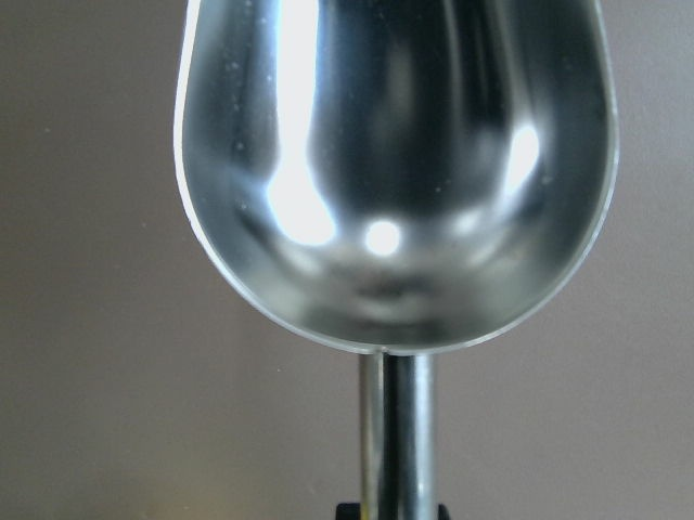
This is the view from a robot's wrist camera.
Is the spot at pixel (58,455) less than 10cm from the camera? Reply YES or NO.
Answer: NO.
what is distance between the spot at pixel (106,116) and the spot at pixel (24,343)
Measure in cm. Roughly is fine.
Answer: Close to 12cm.
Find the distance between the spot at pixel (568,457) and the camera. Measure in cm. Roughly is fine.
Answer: Roughly 29cm from the viewpoint.
